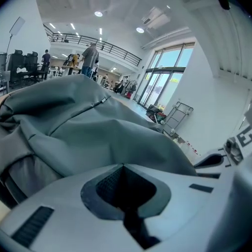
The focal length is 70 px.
Along the camera's viewing axis, the backpack at (88,123) is 0.14 meters out.
Looking at the surface at (161,99) and the surface at (87,63), the one further back is the surface at (161,99).
From the camera, the surface at (168,75) is more distant than the surface at (94,72) by 0.69 meters.
